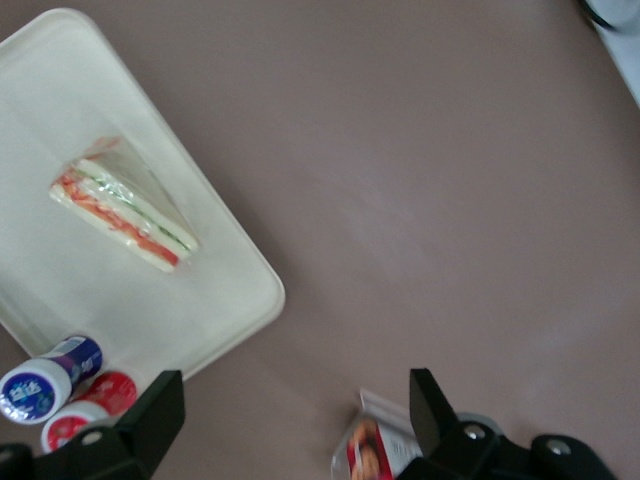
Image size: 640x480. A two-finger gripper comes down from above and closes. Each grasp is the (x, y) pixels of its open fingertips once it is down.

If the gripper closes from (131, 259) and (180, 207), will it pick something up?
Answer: Yes

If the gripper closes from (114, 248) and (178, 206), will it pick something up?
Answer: Yes

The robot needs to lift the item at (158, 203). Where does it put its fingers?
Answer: [[99, 245], [169, 191]]

